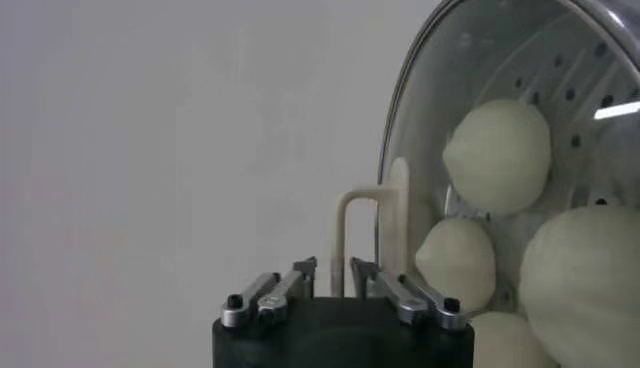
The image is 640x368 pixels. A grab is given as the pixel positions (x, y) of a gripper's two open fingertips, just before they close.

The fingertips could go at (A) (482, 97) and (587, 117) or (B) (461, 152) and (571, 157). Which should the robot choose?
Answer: B

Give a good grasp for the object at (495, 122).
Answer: [[494, 91], [514, 226]]

